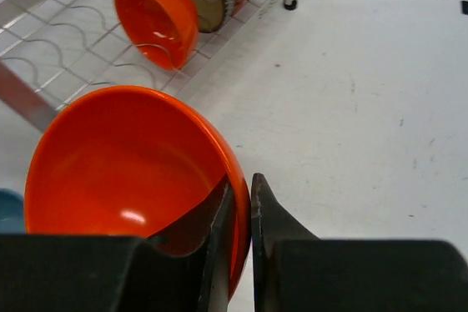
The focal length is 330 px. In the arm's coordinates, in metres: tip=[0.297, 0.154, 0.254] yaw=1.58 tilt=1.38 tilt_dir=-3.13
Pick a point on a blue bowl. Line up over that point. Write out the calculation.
Blue bowl: pixel (6, 203)
Spot straight below the gripper: (244, 182)
Gap right in the picture ≈ -0.277 m
Gap up in the picture ≈ 0.054 m, ignoring height (the point only appears below the landing spot because of the viewpoint)
Picture right, in the arm's axes = (cos(yaw), sin(yaw)) = (cos(1.58), sin(1.58)) = (-0.009, 1.000)
Picture up, in the arm's axes = (-sin(yaw), cos(yaw)) = (-1.000, -0.009)
Move = gap right · picture right + gap up · picture up = -0.277 · (-0.009, 1.000) + 0.054 · (-1.000, -0.009) = (-0.052, -0.277) m
Target = tip + move = (0.297, 0.154) + (-0.052, -0.277) = (0.245, -0.123) m
Length of the move = √((-0.052)² + (-0.277)²) = 0.282 m
Lined up before the move (within 0.02 m)? 0.282 ≥ 0.02, so no
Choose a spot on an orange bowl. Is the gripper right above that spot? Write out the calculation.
Orange bowl: pixel (156, 13)
Spot straight below the gripper: (244, 182)
Gap right in the picture ≈ -0.125 m
Gap up in the picture ≈ 0.279 m
Picture right, in the arm's axes = (cos(yaw), sin(yaw)) = (cos(1.58), sin(1.58)) = (-0.009, 1.000)
Picture up, in the arm's axes = (-sin(yaw), cos(yaw)) = (-1.000, -0.009)
Move = gap right · picture right + gap up · picture up = -0.125 · (-0.009, 1.000) + 0.279 · (-1.000, -0.009) = (-0.278, -0.128) m
Target = tip + move = (0.297, 0.154) + (-0.278, -0.128) = (0.019, 0.026) m
Length of the move = √((-0.278)² + (-0.128)²) = 0.306 m
Lined up (within 0.02 m)? 0.306 ≥ 0.02, so no
